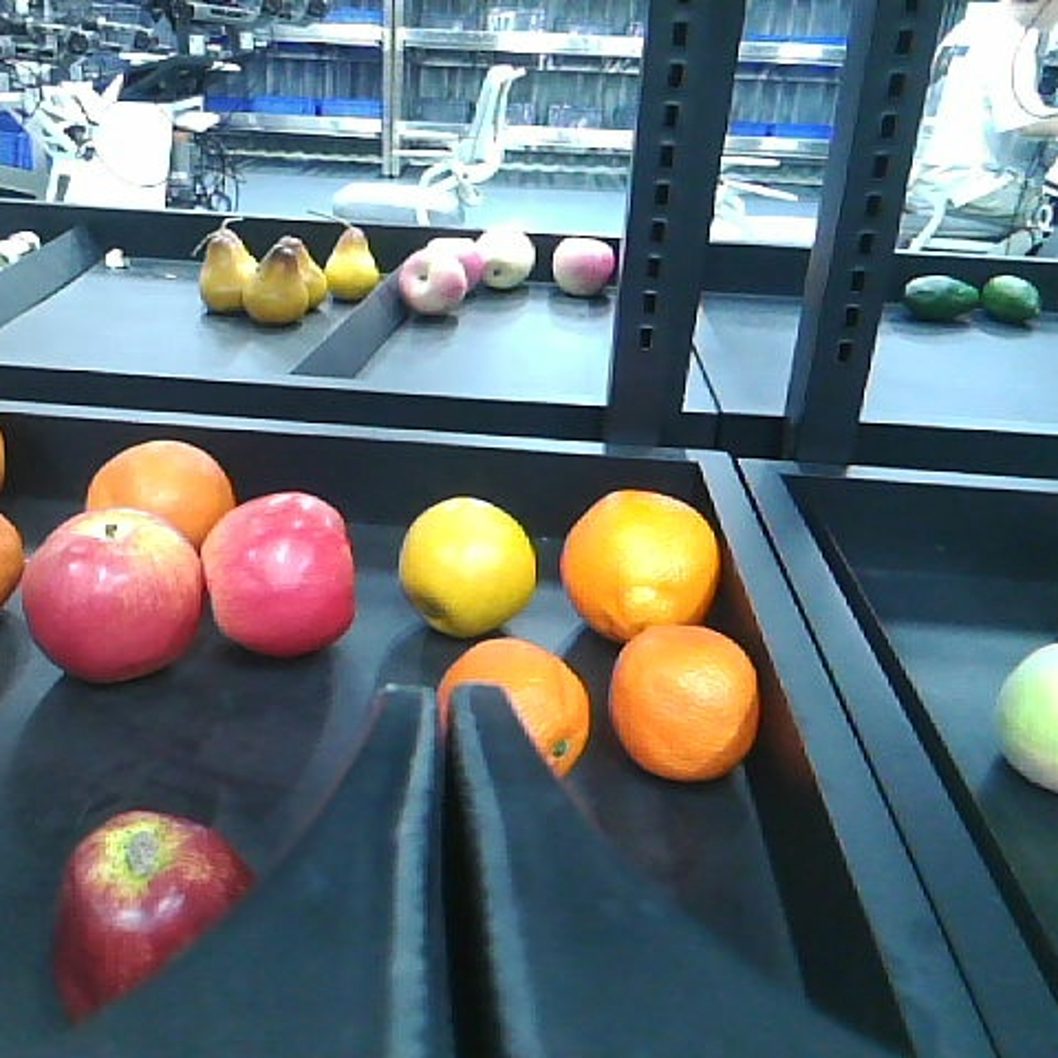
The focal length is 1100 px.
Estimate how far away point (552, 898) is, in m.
0.08
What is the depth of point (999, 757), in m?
0.59
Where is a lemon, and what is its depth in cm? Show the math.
Position in the image: (468, 567)
Endpoints: (425, 510), (509, 621)
Apparent span = sqrt((509 - 425)^2 + (621 - 510)^2) = 139 px
Real span ≈ 8.3 cm
Depth = focal length * real span / apparent span = 1100 * 8.3 / 139 = 65.7 cm
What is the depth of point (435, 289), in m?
1.30
